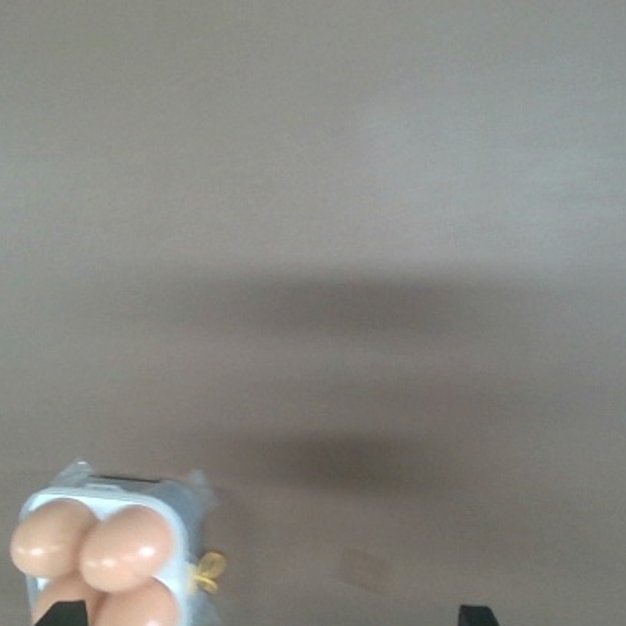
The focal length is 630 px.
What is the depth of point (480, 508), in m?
0.349
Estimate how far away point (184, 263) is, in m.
0.350
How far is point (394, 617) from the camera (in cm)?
37.4
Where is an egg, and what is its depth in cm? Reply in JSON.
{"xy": [128, 547], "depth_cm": 33.4}
